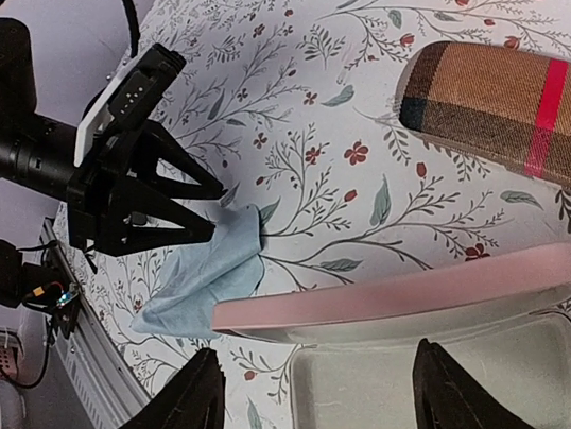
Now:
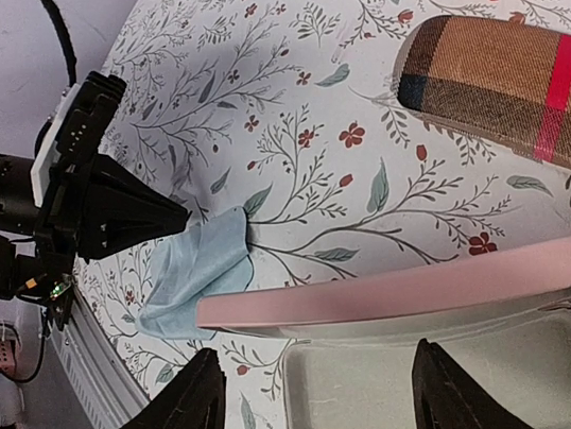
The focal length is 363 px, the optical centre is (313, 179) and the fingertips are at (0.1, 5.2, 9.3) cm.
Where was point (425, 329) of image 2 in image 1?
[424, 333]
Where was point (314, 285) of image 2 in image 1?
[321, 290]
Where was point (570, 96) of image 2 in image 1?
[558, 117]
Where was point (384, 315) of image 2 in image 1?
[388, 315]
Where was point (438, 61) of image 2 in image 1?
[437, 85]
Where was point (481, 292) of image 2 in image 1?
[473, 293]
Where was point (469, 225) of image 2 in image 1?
[465, 237]
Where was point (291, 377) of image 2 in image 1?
[297, 381]
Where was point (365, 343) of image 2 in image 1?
[368, 347]
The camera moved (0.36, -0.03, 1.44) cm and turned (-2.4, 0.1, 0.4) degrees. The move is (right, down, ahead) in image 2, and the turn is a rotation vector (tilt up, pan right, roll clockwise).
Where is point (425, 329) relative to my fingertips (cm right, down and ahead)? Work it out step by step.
Match in image 1: (424, 333)
Lens distortion: significant, but it mostly cancels in the depth
Corrected for the turn = (424, 333) rotated by (2.4, -0.1, -0.4) degrees = (422, 315)
Shift in y = 315 - 329 = -14 px
Pixels from centre = 315 - 179 = 136 px
Depth = (focal length × move down - pixels from centre × move ahead) / shift = (363 × (-0.03) - 136 × 1.44) / (-14) = (-10.89 - 195.84) / (-14) = -206.73 / (-14) = 14.8 cm
Right of the camera ≈ 5.0 cm
Down from the camera ≈ 6.7 cm
Offset = (right, down, depth) - fingertips = (5.0, 6.7, 14.8) - (0.1, 5.2, 9.3) = (4.9, 1.5, 5.5) cm
Between the fingers? no
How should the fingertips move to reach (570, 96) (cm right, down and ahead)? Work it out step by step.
Match in image 1: (558, 117)
Lens distortion: too large to triangulate
Estimated depth ≈ 12.3 cm
Right of the camera ≈ 10.8 cm
Down from the camera ≈ -3.5 cm
Offset = (right, down, depth) - fingertips = (10.8, -3.5, 12.3) - (0.1, 5.2, 9.3) = (10.7, -8.7, 3.0) cm
Between the fingers? no
